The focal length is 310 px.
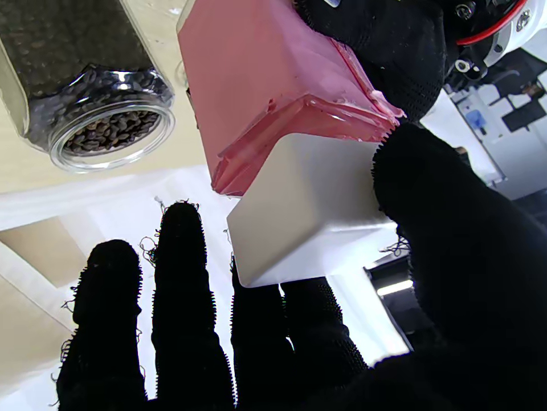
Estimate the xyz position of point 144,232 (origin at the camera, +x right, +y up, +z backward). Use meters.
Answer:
(-0.261, -0.055, -0.622)

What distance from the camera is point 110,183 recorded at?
0.634 metres

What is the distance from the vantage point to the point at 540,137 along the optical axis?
3517 millimetres

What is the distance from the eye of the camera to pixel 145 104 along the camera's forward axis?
221 mm

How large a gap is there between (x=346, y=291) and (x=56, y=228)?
0.901 m

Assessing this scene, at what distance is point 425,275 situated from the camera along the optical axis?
0.066m

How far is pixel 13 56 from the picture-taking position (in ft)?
0.631

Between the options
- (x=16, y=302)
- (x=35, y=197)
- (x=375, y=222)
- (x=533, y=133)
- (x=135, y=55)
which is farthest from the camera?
(x=533, y=133)

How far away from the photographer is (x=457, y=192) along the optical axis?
2.60 inches

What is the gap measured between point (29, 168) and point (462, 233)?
56.7cm

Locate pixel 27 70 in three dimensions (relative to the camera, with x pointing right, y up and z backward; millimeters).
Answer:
(-157, 86, -192)

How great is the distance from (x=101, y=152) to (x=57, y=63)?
80 millimetres

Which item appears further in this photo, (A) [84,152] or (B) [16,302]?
(B) [16,302]

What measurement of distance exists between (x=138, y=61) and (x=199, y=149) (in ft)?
1.810

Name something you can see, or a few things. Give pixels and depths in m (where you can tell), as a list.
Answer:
- coffee jar (84, 84): 0.195 m
- white lid (303, 210)

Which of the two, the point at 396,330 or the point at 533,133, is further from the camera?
the point at 533,133

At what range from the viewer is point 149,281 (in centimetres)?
56.3

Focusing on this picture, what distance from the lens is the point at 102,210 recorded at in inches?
23.12
